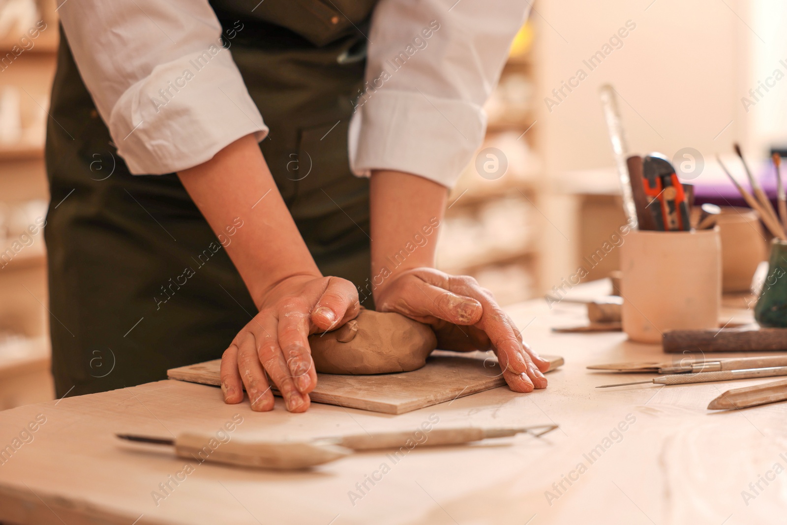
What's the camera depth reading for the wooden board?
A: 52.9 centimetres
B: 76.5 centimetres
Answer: B
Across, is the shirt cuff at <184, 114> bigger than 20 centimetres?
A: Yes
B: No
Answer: B
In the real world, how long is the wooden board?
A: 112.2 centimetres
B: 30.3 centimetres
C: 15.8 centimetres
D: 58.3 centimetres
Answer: B
